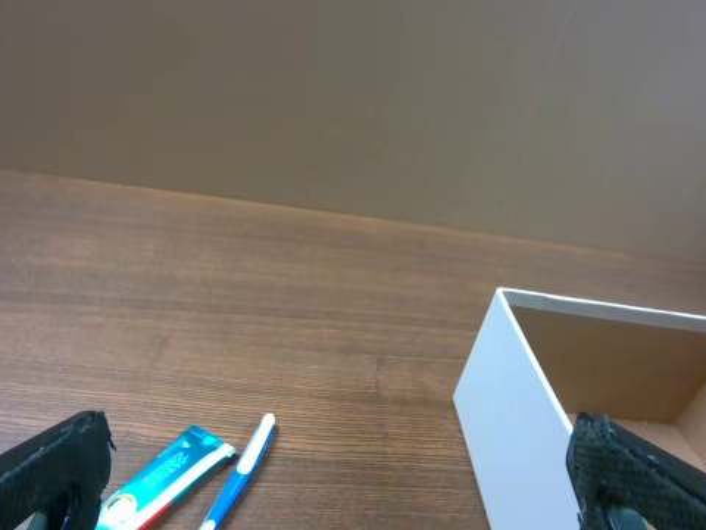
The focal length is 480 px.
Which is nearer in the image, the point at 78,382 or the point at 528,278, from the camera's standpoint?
the point at 78,382

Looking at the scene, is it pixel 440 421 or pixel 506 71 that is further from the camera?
pixel 506 71

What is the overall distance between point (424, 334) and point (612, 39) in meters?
0.40

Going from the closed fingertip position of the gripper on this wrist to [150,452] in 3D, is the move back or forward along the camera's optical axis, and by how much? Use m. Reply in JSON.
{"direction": "forward", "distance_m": 0.180}

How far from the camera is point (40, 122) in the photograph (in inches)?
21.20

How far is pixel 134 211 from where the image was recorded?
52.7 cm

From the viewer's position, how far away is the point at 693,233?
66.8 cm

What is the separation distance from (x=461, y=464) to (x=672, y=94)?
1.695 ft

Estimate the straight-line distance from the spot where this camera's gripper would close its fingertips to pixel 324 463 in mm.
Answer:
216

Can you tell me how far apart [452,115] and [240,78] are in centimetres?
24.6

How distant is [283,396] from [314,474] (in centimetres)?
6.4

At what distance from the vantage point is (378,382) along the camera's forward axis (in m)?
0.36

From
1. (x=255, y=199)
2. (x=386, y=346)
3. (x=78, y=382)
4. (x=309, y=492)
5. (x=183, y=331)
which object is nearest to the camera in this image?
(x=309, y=492)

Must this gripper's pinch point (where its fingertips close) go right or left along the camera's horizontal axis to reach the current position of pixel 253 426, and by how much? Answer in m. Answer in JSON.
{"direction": "left", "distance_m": 0.061}

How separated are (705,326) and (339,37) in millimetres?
425

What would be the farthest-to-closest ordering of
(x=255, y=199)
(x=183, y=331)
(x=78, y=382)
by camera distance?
(x=255, y=199) > (x=183, y=331) > (x=78, y=382)

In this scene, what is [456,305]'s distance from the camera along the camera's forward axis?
0.48 m

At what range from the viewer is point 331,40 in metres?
0.51

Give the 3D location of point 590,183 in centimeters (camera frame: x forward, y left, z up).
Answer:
(61.9, -30.5, 10.5)

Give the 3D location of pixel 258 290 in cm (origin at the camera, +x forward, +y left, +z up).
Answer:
(43.8, 8.7, -2.4)

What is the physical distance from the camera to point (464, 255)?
0.58 metres

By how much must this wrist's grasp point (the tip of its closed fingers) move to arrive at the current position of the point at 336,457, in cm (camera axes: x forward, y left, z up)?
(20.1, 0.8, -8.6)

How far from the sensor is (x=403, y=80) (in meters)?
0.54

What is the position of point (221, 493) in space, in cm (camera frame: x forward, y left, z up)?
(25.0, 7.0, -12.1)

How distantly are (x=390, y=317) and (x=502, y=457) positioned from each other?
187mm

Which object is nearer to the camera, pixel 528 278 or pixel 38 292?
pixel 38 292

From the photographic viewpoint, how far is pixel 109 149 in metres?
0.56
